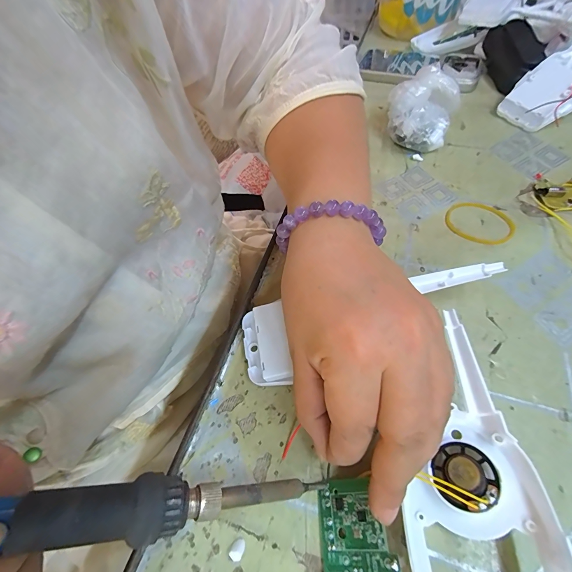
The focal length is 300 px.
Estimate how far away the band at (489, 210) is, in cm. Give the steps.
Opposite edges: (445, 213), (514, 233)
Physical span ≈ 5.8 cm
Span in the image = √((514 - 445)² + (233 - 213)²) = 72 px
Distance from the camera = focal length × physical span / span in the image = 300 × 5.8 / 72 = 24.2 cm
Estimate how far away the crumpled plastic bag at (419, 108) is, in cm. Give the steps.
Opposite edges: (424, 66), (424, 153)
Physical span ≈ 8.6 cm
Span in the image = 153 - 66 = 87 px
Distance from the camera = focal length × physical span / span in the image = 300 × 8.6 / 87 = 29.7 cm
